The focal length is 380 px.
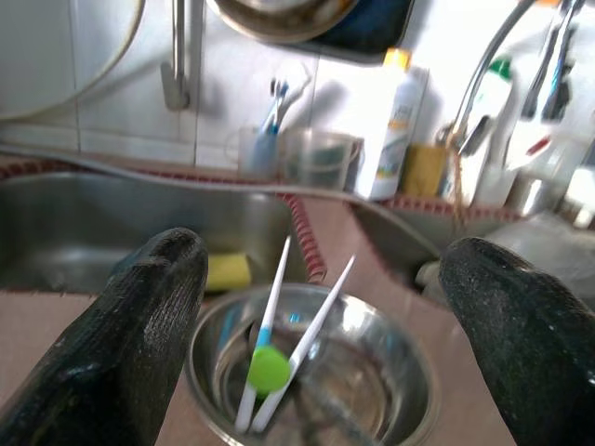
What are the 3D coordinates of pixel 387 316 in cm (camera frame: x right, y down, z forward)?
(5.9, 6.5, 25.3)

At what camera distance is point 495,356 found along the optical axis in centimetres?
7.9

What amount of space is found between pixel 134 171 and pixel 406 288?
0.43 meters

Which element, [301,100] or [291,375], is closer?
[291,375]

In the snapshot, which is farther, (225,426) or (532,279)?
(225,426)

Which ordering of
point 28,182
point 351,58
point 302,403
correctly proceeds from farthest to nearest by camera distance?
point 351,58 > point 28,182 > point 302,403

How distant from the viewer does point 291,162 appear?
553 millimetres

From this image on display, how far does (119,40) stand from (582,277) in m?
0.72

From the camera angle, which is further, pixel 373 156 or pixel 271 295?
pixel 373 156

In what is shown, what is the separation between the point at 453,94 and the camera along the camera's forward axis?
2.067 ft

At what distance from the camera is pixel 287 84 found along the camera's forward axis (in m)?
0.53

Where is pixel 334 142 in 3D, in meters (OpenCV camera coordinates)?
(0.049, -0.114, 0.548)

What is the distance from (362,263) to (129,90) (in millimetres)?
453

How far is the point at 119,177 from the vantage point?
0.55 m

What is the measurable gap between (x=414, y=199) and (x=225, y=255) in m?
0.33

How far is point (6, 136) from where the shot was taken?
582mm

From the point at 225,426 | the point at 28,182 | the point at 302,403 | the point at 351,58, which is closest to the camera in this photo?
the point at 225,426

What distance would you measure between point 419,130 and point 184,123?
39.7 centimetres

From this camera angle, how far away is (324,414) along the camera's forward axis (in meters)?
0.19

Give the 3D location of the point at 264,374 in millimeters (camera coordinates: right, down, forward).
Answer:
(-20, 85, 207)

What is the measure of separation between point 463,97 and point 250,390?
0.59 metres

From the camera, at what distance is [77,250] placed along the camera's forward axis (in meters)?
0.56

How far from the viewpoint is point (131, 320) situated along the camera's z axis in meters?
0.06
